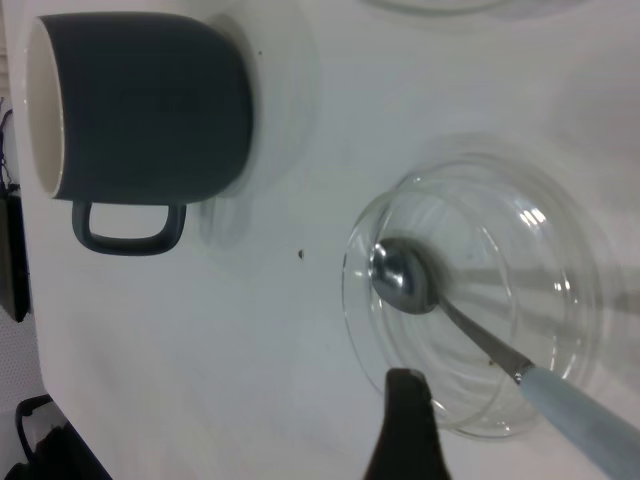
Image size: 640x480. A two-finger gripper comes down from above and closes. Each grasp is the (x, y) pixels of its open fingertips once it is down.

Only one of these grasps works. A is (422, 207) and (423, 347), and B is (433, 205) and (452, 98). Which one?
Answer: A

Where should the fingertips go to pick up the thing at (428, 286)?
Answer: [[392, 326], [415, 216]]

